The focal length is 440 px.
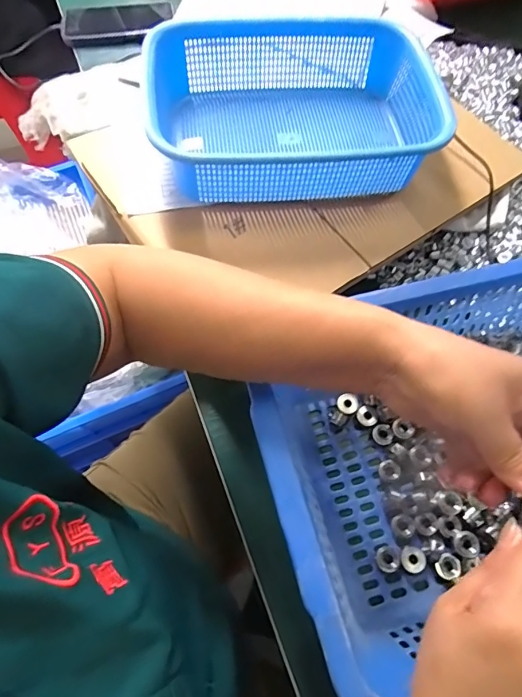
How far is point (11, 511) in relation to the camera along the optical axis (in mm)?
199

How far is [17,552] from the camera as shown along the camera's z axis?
7.70 inches

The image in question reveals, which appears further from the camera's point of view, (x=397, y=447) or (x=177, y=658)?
(x=397, y=447)

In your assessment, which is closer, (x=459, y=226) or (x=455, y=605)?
(x=455, y=605)

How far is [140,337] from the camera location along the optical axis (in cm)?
30.6

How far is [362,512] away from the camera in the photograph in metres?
0.386

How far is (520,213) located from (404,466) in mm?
314

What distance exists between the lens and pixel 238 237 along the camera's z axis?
0.437 meters

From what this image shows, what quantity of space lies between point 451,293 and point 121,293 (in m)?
0.262

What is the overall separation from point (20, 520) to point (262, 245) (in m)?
0.312

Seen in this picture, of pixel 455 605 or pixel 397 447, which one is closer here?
pixel 455 605

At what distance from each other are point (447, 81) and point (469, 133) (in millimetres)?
154

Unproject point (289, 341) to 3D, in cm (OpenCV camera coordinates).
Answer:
(1.9, -0.4, 28.0)

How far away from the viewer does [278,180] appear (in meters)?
0.420

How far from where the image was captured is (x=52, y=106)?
58.6cm

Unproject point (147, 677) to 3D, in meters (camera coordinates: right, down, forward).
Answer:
(-0.054, 0.157, 0.208)

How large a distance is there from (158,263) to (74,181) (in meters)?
0.890

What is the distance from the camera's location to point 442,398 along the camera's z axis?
24.2 centimetres

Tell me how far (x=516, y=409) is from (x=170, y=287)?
0.223 meters

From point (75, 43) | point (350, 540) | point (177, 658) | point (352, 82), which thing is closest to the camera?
point (177, 658)

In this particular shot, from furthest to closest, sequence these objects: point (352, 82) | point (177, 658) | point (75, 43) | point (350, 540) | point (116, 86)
1. point (75, 43)
2. point (116, 86)
3. point (352, 82)
4. point (350, 540)
5. point (177, 658)

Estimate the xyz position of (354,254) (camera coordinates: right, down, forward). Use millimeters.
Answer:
(91, -90, 426)

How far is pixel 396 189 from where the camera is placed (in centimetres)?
45.7
